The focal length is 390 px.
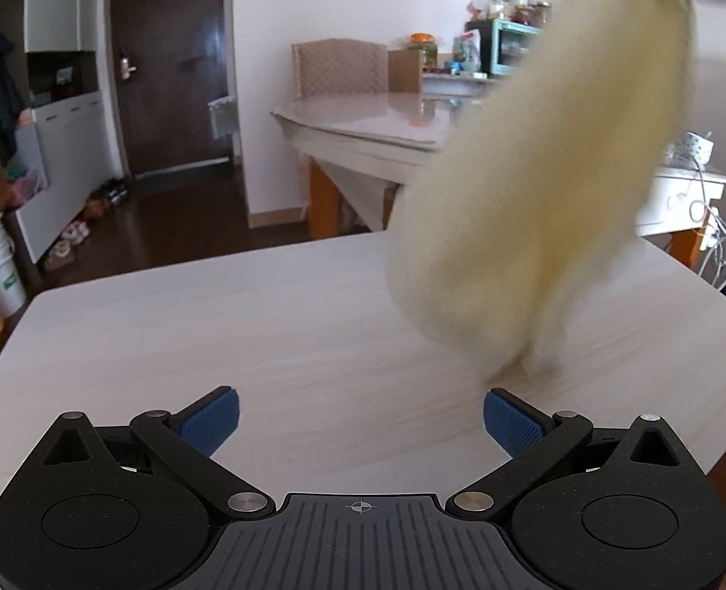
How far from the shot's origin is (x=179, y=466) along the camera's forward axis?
2.67 inches

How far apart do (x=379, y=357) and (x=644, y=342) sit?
235mm

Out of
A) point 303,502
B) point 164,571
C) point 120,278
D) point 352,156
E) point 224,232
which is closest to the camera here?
point 164,571

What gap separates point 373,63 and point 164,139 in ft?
7.765

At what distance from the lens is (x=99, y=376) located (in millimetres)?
241

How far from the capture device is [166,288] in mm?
341

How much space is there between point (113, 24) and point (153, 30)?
1.405ft

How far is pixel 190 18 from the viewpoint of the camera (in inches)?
95.82

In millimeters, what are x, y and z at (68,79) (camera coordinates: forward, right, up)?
(2064, -2394, 1763)

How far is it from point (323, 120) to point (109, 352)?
463mm

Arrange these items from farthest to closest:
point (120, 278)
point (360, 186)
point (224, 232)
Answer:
point (224, 232) → point (360, 186) → point (120, 278)

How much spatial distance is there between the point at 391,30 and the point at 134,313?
184.6 centimetres

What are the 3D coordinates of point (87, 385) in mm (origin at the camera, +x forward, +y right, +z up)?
(231, -208, -68)

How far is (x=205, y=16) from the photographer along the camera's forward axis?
246.3 centimetres

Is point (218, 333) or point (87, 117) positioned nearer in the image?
point (218, 333)

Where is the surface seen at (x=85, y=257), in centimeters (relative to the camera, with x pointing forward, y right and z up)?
(177.6, -158.6, 21.6)

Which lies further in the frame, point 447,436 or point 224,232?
point 224,232

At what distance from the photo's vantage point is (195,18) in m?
2.449

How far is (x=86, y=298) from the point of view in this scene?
0.324 meters

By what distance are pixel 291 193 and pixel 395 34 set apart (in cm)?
98.8

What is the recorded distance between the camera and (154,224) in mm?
2118

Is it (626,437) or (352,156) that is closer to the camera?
(626,437)

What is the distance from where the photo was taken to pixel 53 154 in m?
1.698
